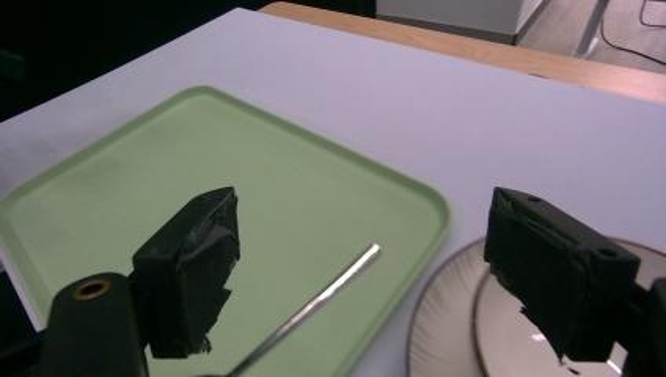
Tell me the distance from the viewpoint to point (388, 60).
Approximately 45.6 centimeters.
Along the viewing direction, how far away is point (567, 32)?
Approximately 165.9 centimeters.
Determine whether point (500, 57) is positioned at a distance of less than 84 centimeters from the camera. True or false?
True.
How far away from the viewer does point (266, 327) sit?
Approximately 23.5 centimeters.
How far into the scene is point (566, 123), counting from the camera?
Approximately 33.3 centimeters.
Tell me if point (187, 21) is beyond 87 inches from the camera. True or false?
False.
